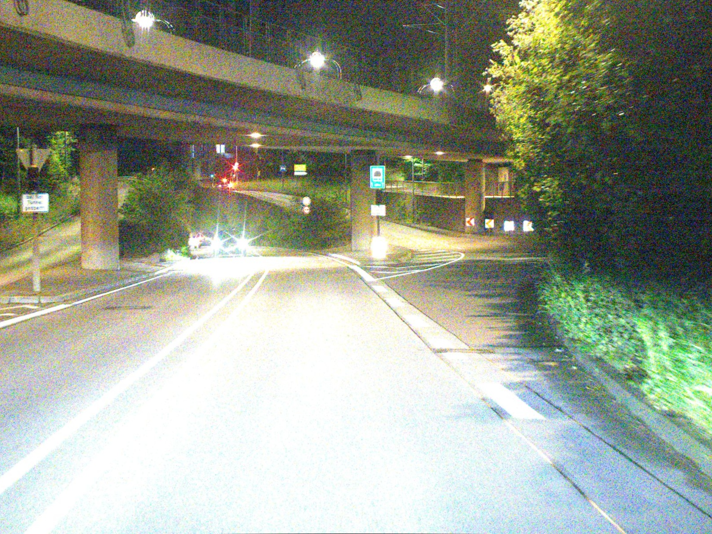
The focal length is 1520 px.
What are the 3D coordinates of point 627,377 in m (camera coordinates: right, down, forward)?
(2.67, 1.08, 15.02)

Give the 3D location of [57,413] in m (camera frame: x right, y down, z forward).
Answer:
(-2.56, 1.25, 13.06)

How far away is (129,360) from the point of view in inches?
720

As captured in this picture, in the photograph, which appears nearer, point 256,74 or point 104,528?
point 104,528

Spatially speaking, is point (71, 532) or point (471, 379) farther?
point (471, 379)

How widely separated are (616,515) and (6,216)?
6952cm

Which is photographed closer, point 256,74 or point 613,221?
point 613,221

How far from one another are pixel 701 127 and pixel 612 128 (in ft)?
8.16

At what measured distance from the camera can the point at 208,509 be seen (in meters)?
8.58

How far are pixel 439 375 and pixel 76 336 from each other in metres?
7.71

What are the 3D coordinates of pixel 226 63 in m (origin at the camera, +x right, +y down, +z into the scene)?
(-3.99, -6.19, 46.79)

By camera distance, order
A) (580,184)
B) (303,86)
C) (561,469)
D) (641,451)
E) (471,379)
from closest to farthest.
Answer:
(561,469) < (641,451) < (471,379) < (580,184) < (303,86)

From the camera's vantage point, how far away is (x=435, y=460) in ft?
34.5

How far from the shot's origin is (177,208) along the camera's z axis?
237 feet

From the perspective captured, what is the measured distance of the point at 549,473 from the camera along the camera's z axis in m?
9.95

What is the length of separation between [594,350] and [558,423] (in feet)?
17.8

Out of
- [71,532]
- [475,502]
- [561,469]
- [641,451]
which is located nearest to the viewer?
[71,532]

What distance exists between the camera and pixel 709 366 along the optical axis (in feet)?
36.0

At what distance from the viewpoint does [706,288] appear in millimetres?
15622

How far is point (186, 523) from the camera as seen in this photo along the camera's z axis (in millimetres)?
8239

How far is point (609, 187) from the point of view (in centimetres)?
1574

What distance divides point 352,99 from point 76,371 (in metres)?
43.9

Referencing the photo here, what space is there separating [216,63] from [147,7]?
4.59 metres
